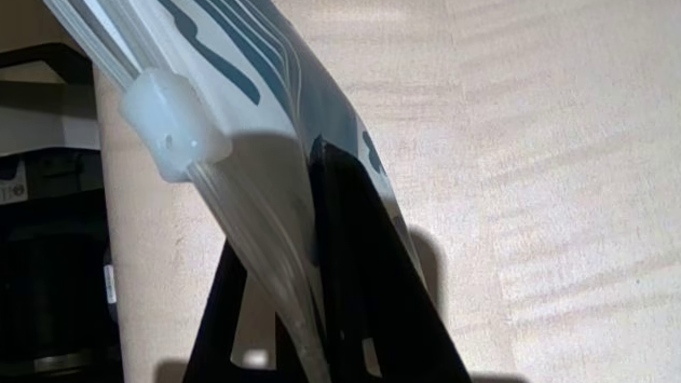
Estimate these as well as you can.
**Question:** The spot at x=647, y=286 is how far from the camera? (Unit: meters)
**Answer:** 0.22 meters

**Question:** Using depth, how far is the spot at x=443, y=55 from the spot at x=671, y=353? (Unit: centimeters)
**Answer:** 11 centimeters

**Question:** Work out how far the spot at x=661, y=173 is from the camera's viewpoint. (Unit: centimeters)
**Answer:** 23 centimeters

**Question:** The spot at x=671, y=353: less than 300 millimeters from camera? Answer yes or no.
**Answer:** Yes

